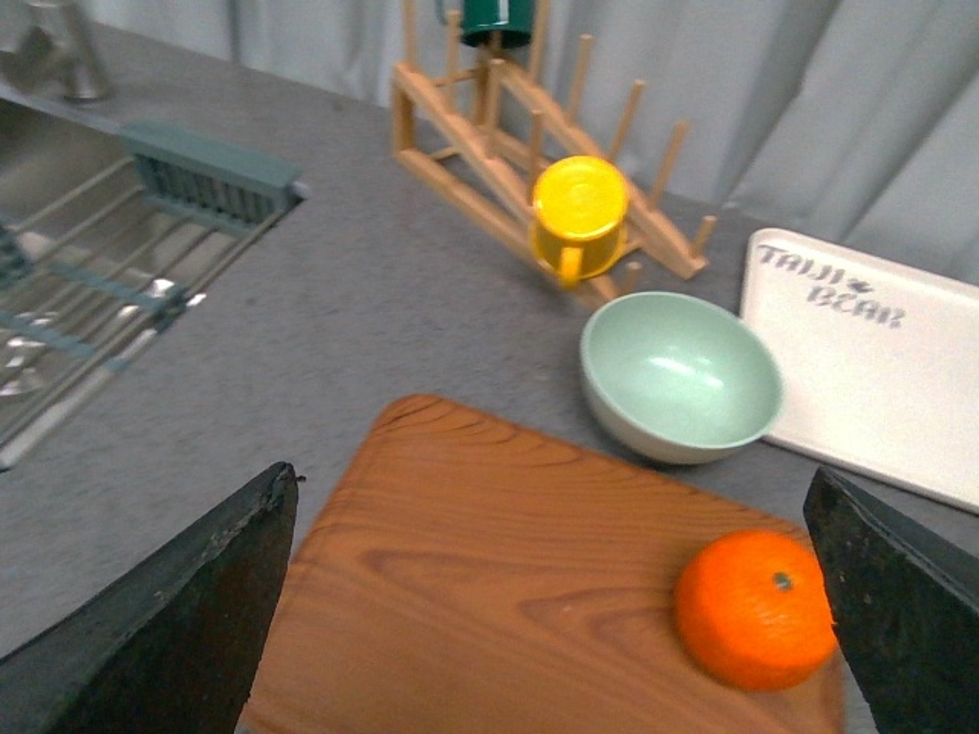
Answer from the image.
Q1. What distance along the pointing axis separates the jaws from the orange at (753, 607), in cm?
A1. 11.2 centimeters.

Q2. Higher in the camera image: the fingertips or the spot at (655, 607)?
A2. The fingertips.

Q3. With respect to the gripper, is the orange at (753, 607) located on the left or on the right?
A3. Right.

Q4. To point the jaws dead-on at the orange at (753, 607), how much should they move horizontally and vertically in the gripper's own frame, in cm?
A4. Right by 11.4 centimeters and down by 16.8 centimeters.

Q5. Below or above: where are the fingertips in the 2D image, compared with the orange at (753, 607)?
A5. Above.

